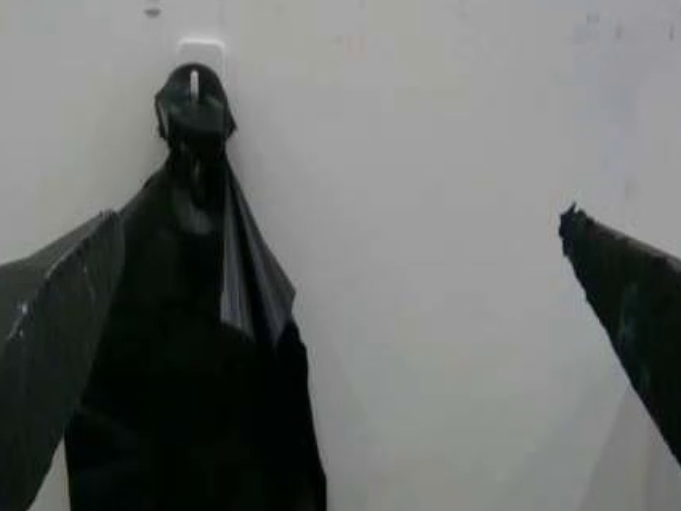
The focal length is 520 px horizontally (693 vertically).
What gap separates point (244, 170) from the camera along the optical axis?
1.789 ft

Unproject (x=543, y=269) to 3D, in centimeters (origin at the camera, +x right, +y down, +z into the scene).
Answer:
(21.7, 1.1, 58.8)

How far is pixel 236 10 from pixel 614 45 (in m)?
0.389

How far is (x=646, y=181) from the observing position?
58.1cm

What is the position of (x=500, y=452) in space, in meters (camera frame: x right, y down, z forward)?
(0.178, 0.166, 0.618)

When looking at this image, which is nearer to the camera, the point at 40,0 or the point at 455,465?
the point at 40,0

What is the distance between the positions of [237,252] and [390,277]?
0.177 m

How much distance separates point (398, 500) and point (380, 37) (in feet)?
1.273

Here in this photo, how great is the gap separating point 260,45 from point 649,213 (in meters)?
0.433

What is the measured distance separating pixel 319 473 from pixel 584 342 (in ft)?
1.020

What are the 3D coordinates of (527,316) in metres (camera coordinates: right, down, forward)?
(0.201, 0.049, 0.595)

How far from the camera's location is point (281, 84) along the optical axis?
0.535 meters

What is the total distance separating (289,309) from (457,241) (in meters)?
0.203

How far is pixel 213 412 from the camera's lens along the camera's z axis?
0.569 m

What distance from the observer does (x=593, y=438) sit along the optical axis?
0.624 metres

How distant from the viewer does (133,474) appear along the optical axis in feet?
1.822

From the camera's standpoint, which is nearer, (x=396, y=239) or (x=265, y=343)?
(x=265, y=343)

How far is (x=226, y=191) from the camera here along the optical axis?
0.501 metres

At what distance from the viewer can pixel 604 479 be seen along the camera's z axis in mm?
633

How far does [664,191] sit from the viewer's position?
584mm
